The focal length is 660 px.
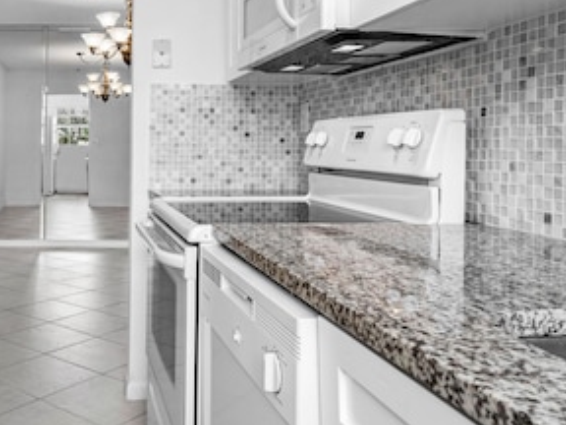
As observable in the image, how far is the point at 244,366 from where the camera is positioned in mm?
1104

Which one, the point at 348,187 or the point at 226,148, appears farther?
the point at 226,148

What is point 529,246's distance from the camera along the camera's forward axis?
1.28 meters

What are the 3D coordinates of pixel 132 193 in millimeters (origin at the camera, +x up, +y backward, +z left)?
(78, -2695, 633)

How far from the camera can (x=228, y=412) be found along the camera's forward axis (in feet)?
4.03

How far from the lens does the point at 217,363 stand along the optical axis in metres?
1.31

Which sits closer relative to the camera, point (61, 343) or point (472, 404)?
point (472, 404)

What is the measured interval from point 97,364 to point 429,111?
2142mm

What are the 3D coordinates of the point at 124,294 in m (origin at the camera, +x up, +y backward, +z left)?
(-0.56, -4.49, 1.10)

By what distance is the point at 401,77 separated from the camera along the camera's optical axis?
2.00 m

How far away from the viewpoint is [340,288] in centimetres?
84

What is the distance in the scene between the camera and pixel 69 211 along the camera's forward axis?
8263mm

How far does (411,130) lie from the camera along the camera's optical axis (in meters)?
1.69

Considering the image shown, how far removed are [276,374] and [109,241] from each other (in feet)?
19.1

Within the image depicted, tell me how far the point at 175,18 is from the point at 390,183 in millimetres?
1330

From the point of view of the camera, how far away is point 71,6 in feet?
19.4

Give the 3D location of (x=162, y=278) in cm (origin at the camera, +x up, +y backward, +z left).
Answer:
(-18, -184, 34)

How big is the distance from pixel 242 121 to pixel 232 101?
93mm

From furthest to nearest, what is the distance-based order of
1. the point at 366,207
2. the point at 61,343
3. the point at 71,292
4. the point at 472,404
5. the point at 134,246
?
1. the point at 71,292
2. the point at 61,343
3. the point at 134,246
4. the point at 366,207
5. the point at 472,404

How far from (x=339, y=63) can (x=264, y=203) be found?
50 centimetres

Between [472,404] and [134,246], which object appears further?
[134,246]

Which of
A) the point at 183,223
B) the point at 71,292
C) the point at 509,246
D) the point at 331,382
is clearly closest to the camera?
the point at 331,382

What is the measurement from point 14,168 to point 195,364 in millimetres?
6342
